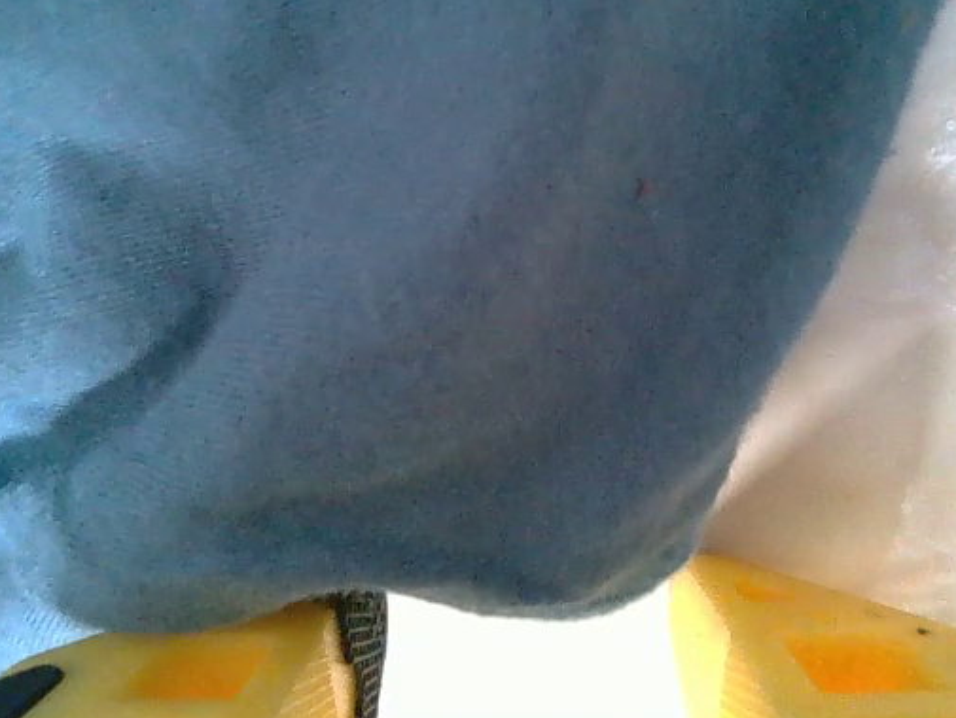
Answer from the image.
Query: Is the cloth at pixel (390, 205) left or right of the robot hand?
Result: left
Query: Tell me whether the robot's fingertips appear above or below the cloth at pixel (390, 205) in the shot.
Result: below
